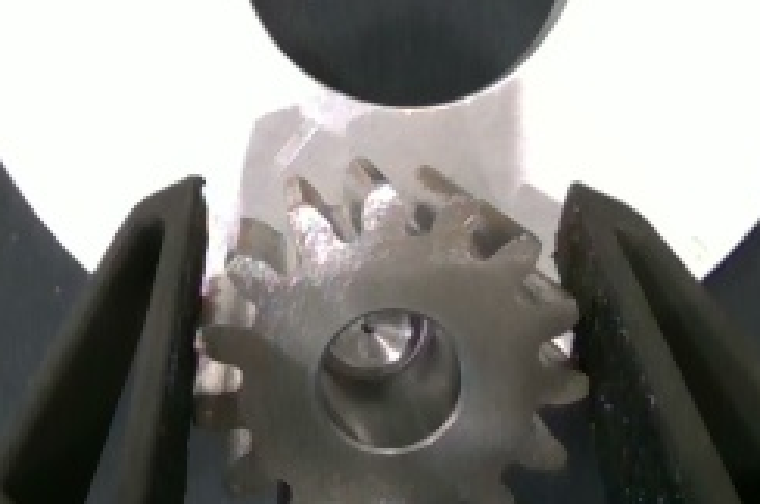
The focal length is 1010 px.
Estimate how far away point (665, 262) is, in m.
0.103
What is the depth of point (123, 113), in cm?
15.1
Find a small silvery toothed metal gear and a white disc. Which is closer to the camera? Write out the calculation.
Small silvery toothed metal gear: at (381, 371), depth ≈ 11.8 cm
White disc: at (141, 91), depth ≈ 15.1 cm
Comparison: 11.8 < 15.1
Closer: small silvery toothed metal gear
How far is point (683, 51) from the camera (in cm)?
15.3
